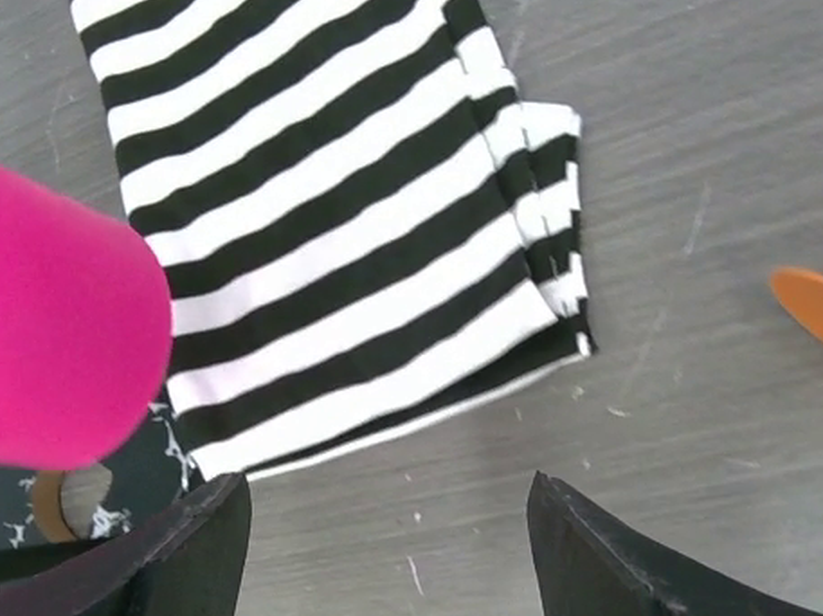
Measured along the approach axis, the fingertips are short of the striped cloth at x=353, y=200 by nineteen centimetres.
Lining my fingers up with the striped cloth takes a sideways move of two centimetres to the left.
